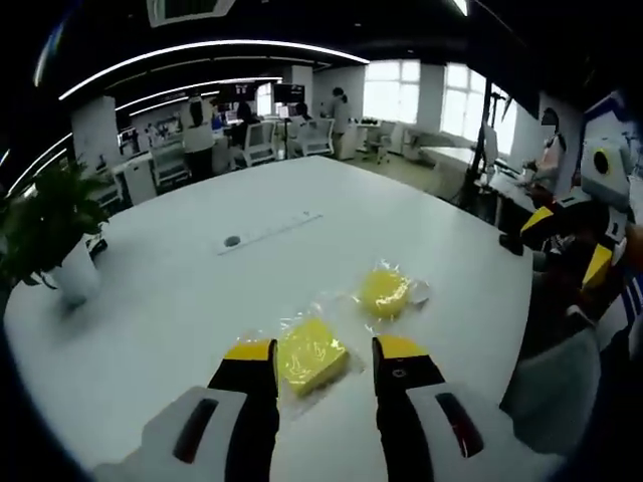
**Question:** What's the distance to the large white table seen at (201, 291) from the camera position (feet)? Tell me briefly.
**Answer:** It's roughly 1.1 feet from the lens.

**Question:** What's the distance to pixel (363, 95) from the camera position (feet)? Tell me briefly.
**Answer:** It's roughly 15.4 feet from the lens.

**Question:** What's the distance to pixel (440, 157) from the camera position (feet)? Tell me briefly.
**Answer:** It's roughly 6.0 feet from the lens.

**Question:** What's the distance to pixel (401, 375) from the camera position (feet)? Tell me briefly.
**Answer:** It's roughly 0.2 feet from the lens.

**Question:** What's the distance to pixel (244, 151) from the camera position (feet)? Tell me briefly.
**Answer:** It's roughly 7.7 feet from the lens.

**Question:** What's the distance to pixel (420, 109) from the camera position (feet)? Tell me briefly.
**Answer:** It's roughly 12.6 feet from the lens.

